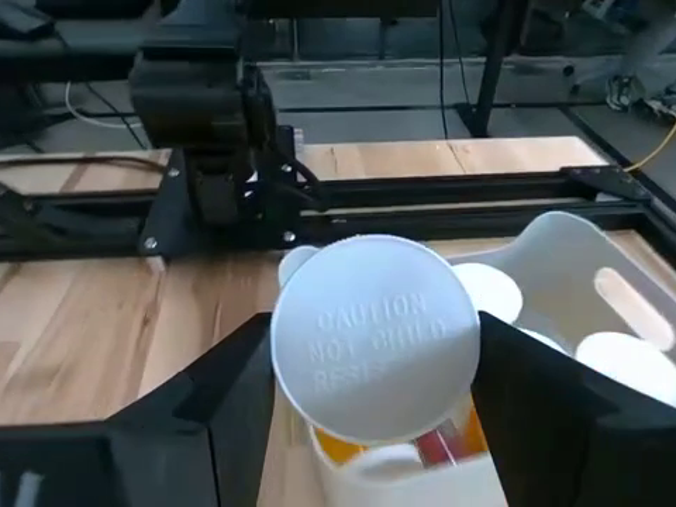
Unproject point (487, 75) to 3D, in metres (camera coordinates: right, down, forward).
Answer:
(0.778, -0.924, 2.368)

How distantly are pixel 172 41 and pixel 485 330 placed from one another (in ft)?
0.842

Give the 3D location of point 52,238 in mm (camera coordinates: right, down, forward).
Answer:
(-226, -12, 357)

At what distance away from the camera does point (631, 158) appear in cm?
226.1

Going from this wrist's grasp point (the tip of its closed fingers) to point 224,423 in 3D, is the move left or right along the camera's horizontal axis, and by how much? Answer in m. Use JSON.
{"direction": "left", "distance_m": 0.026}

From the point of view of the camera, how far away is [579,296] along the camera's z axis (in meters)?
0.276

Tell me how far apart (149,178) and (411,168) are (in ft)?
0.857

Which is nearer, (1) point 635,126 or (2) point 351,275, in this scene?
(2) point 351,275

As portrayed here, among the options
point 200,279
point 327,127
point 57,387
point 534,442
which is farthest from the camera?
point 327,127

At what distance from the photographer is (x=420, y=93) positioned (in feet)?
9.013

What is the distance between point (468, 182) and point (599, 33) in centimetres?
334.0

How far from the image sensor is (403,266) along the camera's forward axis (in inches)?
3.68

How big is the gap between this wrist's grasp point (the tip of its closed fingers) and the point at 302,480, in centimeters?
16.2

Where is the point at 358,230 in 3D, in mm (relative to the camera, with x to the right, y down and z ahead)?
(16, -19, 368)

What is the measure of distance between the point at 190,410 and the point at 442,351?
0.051 m

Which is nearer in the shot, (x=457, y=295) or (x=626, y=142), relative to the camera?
(x=457, y=295)

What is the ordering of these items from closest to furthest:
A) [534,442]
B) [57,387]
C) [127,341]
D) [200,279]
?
[534,442]
[57,387]
[127,341]
[200,279]

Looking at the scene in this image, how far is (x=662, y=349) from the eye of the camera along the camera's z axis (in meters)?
0.226

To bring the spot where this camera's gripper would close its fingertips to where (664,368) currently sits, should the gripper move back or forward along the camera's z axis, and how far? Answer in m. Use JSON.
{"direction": "forward", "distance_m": 0.097}

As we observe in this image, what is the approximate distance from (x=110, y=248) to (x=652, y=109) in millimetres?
3142

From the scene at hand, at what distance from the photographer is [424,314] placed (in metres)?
0.092

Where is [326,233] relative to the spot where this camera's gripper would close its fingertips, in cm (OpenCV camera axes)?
(-1.9, -3.5, 25.5)

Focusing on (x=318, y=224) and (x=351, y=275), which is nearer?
(x=351, y=275)

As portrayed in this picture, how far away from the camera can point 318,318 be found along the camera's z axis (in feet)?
0.304

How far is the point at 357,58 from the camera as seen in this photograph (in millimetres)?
3004

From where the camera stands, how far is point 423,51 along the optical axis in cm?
303.9

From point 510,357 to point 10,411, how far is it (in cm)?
29.1
